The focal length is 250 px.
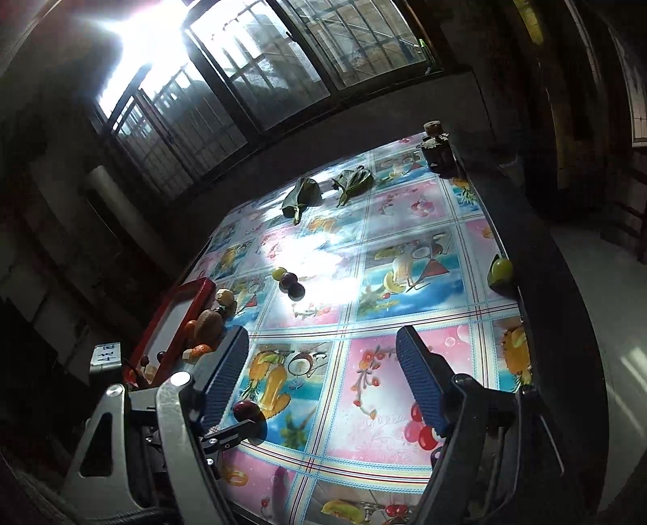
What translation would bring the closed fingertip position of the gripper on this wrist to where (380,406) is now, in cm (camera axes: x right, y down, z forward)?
(4.9, 8.2, 5.4)

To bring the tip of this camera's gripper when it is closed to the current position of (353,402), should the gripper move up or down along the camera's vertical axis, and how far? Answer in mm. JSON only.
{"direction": "down", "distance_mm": 86}

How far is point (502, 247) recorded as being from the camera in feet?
0.711

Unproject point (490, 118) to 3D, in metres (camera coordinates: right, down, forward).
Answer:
(0.911, -0.792, 0.925)

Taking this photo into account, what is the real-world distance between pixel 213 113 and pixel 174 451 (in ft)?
6.221

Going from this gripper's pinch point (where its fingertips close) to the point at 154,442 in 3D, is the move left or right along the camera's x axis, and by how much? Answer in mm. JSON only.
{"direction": "left", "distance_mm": 136}

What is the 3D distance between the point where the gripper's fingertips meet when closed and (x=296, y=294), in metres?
0.230

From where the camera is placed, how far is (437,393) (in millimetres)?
67

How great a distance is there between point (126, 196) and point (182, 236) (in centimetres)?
67.2

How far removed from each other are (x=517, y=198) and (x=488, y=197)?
4.4cm

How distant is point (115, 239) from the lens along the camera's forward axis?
1540mm

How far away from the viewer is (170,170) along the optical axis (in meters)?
1.794

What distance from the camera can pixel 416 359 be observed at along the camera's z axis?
0.287 ft

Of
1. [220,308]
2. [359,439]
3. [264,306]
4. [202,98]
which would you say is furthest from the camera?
[202,98]

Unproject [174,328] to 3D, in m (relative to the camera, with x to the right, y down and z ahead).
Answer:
(-0.331, 0.141, 0.480)

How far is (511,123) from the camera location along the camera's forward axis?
894mm

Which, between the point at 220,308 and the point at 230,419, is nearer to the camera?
the point at 230,419

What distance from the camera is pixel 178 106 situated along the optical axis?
131.8cm

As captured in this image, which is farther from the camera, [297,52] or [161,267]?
[161,267]

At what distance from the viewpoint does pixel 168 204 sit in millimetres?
1964

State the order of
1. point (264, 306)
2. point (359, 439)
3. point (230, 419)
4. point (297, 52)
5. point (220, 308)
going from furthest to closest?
point (297, 52), point (220, 308), point (264, 306), point (230, 419), point (359, 439)

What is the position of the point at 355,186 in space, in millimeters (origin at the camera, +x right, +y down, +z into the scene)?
(73, -168, 500)

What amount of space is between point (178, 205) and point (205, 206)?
1.210ft

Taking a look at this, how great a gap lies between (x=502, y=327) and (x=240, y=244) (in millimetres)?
594

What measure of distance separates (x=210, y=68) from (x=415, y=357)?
179.4 cm

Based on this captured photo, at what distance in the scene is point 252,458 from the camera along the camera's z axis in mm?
190

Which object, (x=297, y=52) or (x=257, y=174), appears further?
(x=257, y=174)
